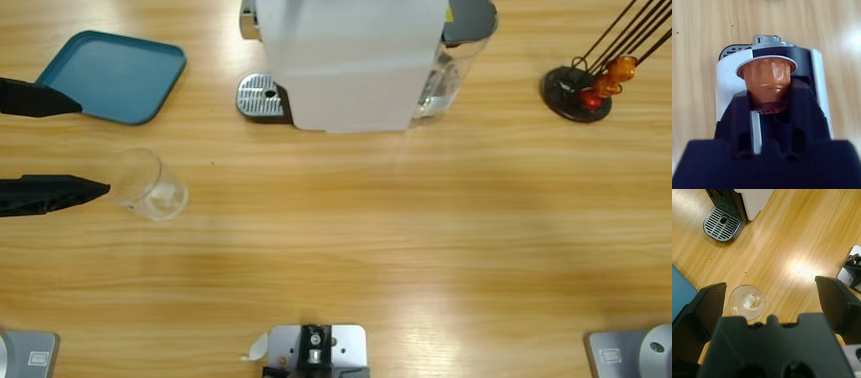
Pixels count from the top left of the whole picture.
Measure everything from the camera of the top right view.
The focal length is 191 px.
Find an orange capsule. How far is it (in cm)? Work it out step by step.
Position in the image: (766, 77)
Endpoints: (766, 57), (766, 114)
Span in the image = 114 - 57 = 57 px
Physical span ≈ 3.2 cm
Depth = focal length * physical span / span in the image = 191 * 3.2 / 57 = 10.7 cm
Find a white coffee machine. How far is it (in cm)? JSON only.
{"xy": [727, 87], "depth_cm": 15.4}
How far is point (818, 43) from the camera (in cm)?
41.1
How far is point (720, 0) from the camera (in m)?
0.365
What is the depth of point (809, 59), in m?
0.160
